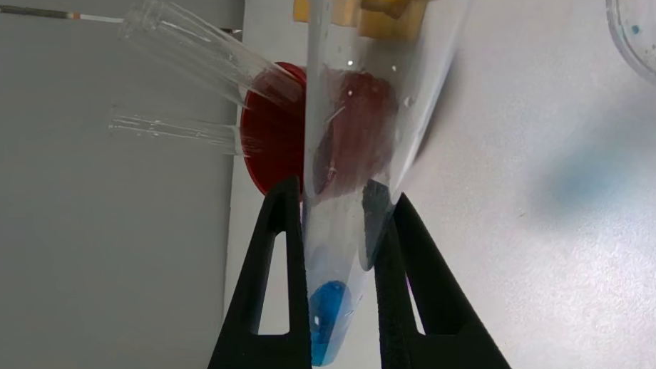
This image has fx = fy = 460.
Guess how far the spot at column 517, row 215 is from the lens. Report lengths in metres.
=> 0.266 meters
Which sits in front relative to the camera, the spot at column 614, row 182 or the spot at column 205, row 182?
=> The spot at column 614, row 182
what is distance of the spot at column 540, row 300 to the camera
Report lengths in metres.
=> 0.262 meters
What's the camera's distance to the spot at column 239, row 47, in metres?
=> 0.444 meters
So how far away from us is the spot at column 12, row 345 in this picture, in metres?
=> 0.385 meters
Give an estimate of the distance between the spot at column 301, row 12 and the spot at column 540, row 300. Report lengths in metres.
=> 0.204 meters
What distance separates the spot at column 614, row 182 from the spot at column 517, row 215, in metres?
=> 0.051 meters
